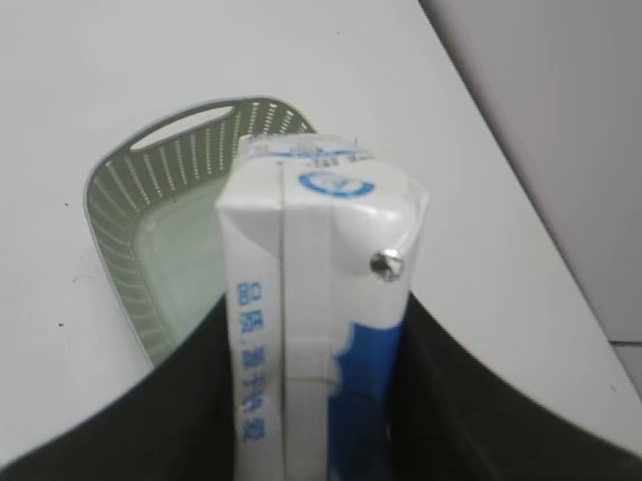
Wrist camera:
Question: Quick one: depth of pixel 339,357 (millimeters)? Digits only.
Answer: 89

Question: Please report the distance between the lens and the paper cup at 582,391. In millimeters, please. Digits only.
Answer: paper cup not visible

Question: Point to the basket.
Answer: 141,252

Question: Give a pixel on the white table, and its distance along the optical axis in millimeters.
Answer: 121,81, 372 millimetres

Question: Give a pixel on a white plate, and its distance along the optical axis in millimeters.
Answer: no white plate in view

